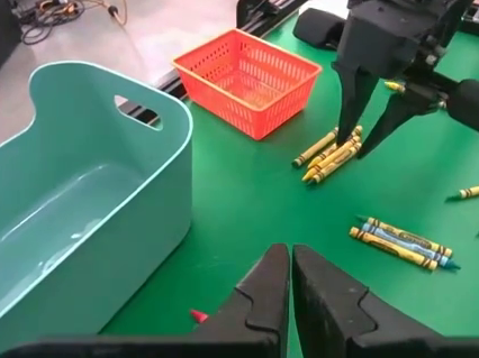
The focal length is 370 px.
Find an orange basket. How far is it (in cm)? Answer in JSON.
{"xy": [247, 80], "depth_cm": 50.2}
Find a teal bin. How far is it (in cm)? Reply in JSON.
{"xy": [33, 241], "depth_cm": 34.3}
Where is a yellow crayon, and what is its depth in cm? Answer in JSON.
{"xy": [364, 237], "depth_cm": 33.6}
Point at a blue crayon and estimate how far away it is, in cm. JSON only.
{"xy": [445, 264], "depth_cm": 31.8}
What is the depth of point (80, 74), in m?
0.329
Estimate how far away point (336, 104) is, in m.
0.469
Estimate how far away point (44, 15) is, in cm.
251.7
